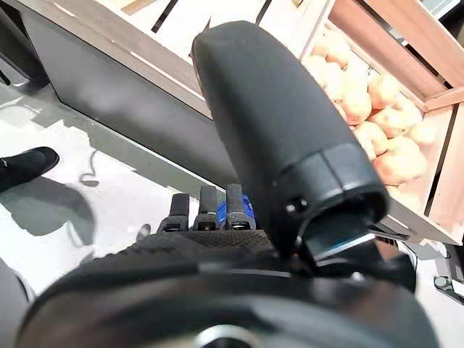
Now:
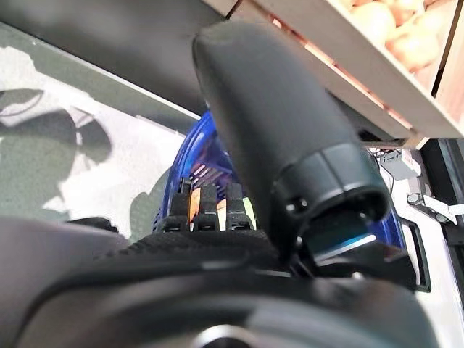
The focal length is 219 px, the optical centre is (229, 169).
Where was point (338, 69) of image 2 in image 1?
hidden
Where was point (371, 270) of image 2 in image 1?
on the gripper
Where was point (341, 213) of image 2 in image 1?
on the gripper
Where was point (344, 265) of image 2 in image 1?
on the gripper
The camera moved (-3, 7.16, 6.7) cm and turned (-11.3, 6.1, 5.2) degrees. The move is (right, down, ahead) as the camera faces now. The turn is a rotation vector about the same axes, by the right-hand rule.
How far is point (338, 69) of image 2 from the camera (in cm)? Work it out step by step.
Same point in image 1: hidden, so can't triangulate
Estimated depth ≈ 34.6 cm
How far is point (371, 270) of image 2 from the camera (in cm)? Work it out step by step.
Same point in image 1: it moves with the camera, so can't triangulate
Estimated depth ≈ 5.2 cm
